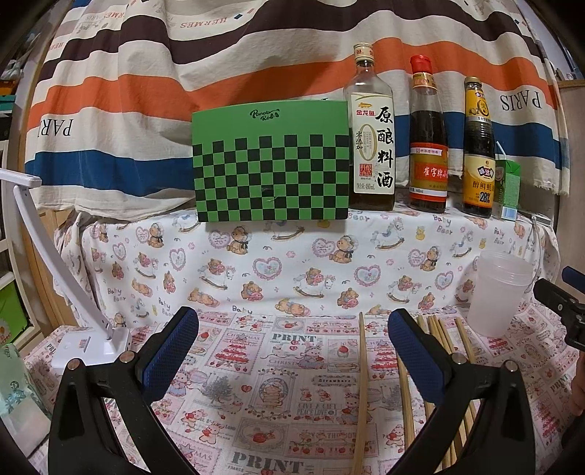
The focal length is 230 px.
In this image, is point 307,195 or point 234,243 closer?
point 307,195

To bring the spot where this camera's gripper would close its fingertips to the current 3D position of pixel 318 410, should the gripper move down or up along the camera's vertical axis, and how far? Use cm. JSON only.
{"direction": "down", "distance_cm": 11.4}

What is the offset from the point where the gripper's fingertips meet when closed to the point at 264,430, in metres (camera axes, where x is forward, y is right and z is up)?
(0.008, -0.022, -0.121)

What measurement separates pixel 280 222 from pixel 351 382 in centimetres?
19.6

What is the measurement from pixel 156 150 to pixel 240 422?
355mm

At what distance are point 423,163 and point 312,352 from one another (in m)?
0.29

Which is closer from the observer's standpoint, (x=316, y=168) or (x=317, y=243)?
(x=316, y=168)

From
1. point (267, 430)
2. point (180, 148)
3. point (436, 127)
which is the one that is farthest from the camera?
point (180, 148)

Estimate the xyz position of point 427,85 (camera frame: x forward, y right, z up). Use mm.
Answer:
(227, 204, 238)

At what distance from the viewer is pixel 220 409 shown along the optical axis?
0.16 meters

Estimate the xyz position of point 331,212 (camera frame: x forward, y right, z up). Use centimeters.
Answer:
(24.1, 4.4, 3.5)

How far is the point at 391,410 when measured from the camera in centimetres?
14.7

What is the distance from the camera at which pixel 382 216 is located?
26.2 cm

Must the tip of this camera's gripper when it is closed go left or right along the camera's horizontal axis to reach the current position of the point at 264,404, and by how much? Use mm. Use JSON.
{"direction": "left", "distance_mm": 24}

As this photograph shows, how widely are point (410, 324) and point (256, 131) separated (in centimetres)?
21.9

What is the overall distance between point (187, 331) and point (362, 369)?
192 millimetres

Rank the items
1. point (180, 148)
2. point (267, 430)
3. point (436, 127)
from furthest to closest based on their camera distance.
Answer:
point (180, 148) → point (436, 127) → point (267, 430)

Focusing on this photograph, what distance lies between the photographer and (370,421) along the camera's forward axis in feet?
0.46

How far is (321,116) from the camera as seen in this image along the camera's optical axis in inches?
8.05

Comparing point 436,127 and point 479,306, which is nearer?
point 479,306

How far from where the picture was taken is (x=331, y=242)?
274 mm

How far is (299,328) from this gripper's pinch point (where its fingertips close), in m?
0.17

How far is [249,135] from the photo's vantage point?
21.5 centimetres

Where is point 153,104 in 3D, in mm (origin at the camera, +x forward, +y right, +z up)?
(238, -203, 206)

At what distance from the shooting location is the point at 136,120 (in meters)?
0.23

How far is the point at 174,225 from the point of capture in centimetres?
27.9

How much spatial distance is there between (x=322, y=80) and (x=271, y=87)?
0.10 m
